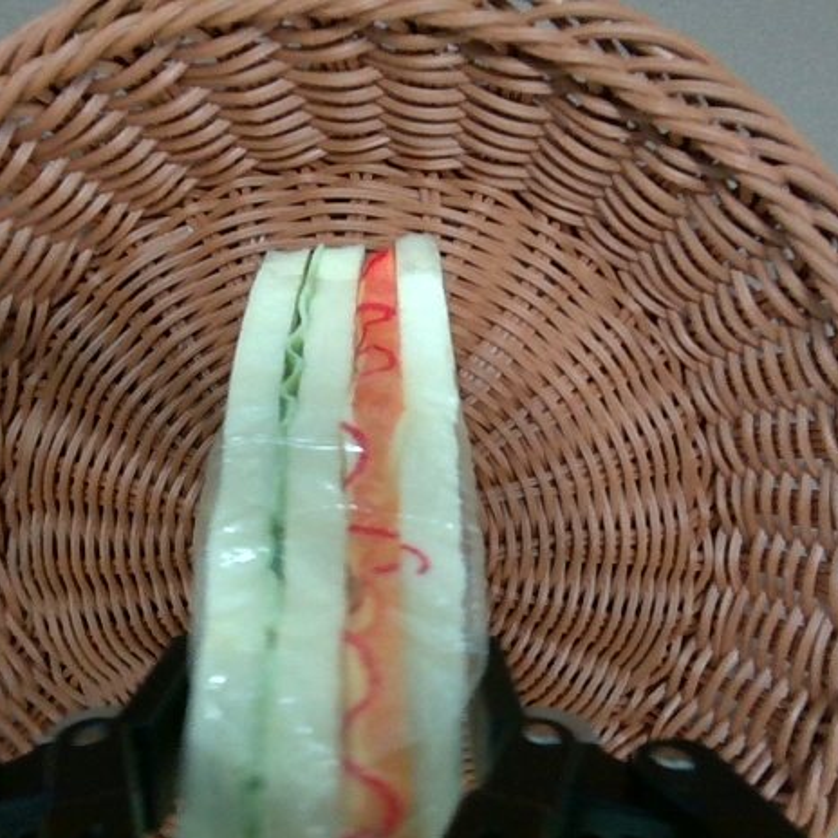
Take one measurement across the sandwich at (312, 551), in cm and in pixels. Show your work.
Real size ≈ 5.6 cm
Edges: (197, 545), (482, 560)
Size in pixels = √((482 - 197)² + (560 - 545)²) = 285 px
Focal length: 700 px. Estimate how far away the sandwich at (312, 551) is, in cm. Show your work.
Depth = focal length × real size / size in pixels = 700 × 5.6 / 285 = 13.8 cm
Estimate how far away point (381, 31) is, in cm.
15.2
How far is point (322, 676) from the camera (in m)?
0.123
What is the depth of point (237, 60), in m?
0.157
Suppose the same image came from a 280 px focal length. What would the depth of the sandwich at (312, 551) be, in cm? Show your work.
Depth = focal length × real size / size in pixels = 280 × 5.6 / 285 = 5.5 cm
